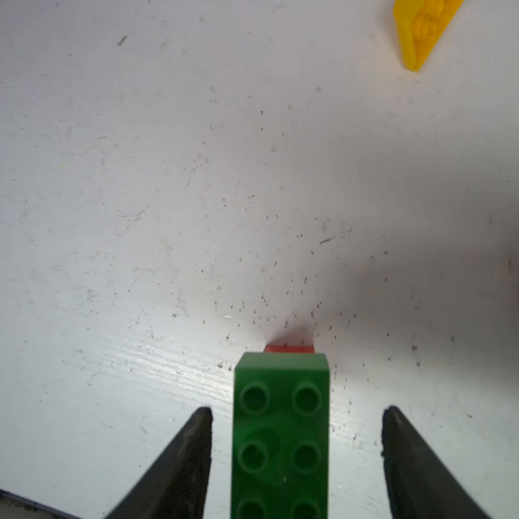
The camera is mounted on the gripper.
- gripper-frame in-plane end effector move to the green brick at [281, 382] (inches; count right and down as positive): -0.2, -0.6
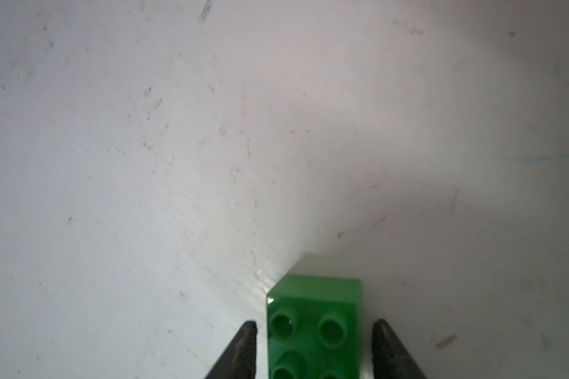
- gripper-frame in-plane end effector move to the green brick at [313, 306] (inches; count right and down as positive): 0.0, -0.8
